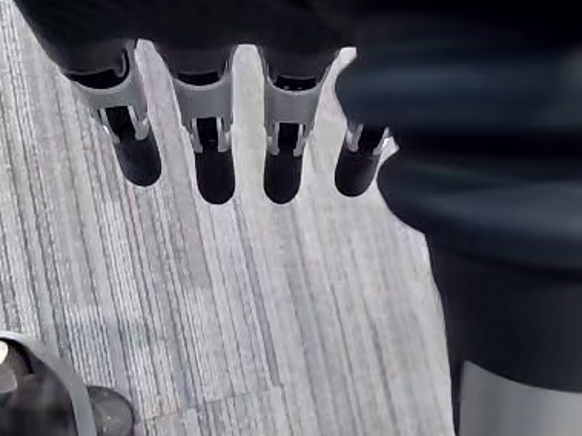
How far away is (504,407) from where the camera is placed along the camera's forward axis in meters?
0.073

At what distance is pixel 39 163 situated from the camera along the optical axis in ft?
1.367

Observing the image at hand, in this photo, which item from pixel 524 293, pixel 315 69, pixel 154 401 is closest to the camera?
pixel 524 293

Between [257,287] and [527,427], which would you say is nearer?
[527,427]

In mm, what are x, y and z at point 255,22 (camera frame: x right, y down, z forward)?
(-5, -28, 71)

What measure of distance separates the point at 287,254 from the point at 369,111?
1.466ft

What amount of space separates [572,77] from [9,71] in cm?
48.2

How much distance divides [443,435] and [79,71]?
56.6 cm

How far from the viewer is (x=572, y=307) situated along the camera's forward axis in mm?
60

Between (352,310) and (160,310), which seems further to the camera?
(352,310)

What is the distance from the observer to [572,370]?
6.4cm

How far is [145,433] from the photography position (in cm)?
39.1

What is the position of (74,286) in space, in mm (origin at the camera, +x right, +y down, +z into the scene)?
(-185, 59, 400)

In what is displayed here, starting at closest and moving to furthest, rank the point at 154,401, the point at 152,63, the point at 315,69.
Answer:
the point at 315,69 < the point at 154,401 < the point at 152,63

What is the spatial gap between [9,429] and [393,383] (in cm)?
44.4

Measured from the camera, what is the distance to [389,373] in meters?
0.518

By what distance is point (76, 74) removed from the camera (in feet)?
0.318

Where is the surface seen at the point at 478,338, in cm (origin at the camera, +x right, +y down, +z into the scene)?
(2.9, 1.9, 7.0)

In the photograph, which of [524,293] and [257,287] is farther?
[257,287]

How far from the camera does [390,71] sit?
57 millimetres

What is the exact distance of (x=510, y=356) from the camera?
0.067 m

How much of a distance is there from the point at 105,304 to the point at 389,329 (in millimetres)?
312
